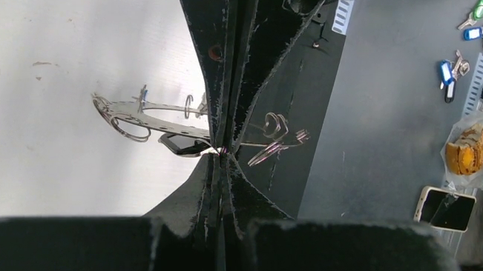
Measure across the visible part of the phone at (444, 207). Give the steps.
Real span ≈ 7.6 cm
Endpoints: (440, 228), (448, 192)
Span in pixels = √((448 - 440)² + (228 - 192)²) = 37 px
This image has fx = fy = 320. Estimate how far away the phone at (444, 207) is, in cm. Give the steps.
Depth = focal length · real span / span in pixels = 320 · 7.6 / 37 = 65.7 cm
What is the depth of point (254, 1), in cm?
8.3
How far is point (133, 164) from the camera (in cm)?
40.0
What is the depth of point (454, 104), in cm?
61.9
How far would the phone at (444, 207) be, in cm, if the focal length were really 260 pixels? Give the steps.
Depth = focal length · real span / span in pixels = 260 · 7.6 / 37 = 53.4 cm
